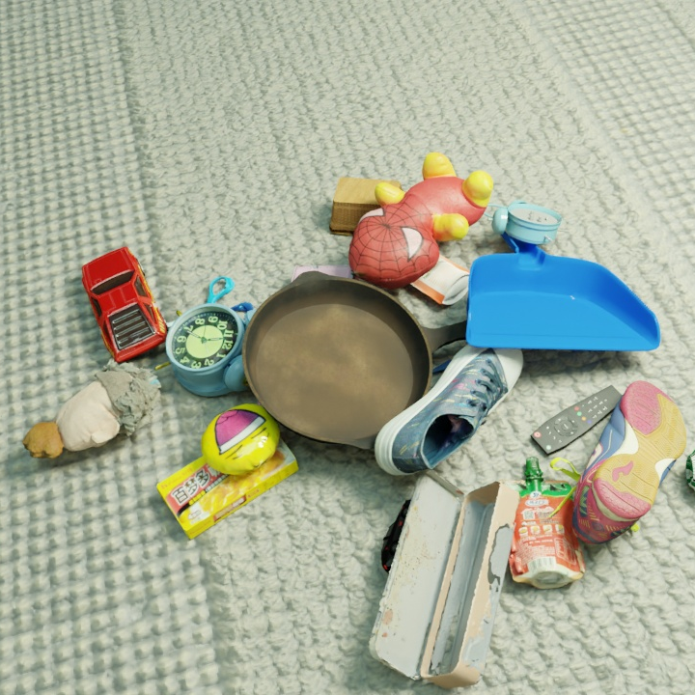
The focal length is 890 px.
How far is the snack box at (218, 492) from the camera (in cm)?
104.6
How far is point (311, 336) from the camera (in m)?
1.121
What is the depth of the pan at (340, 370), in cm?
109.0
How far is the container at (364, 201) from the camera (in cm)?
125.9
